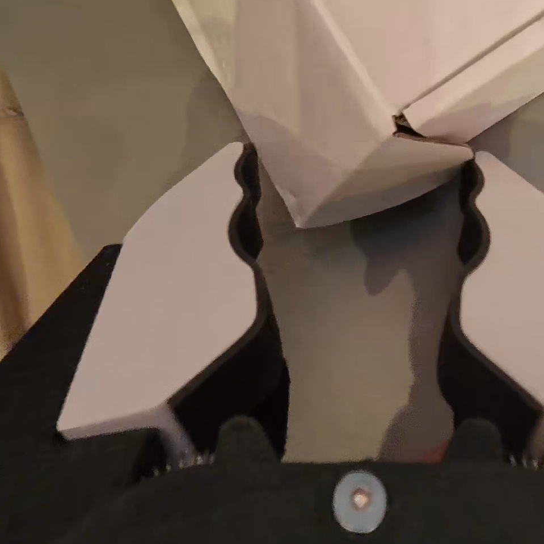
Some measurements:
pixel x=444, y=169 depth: 12 centimeters.
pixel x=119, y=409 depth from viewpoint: 7 centimeters.
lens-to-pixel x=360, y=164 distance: 10 centimeters.
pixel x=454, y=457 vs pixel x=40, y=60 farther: Pixel x=40, y=60.
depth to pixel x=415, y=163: 11 centimeters.
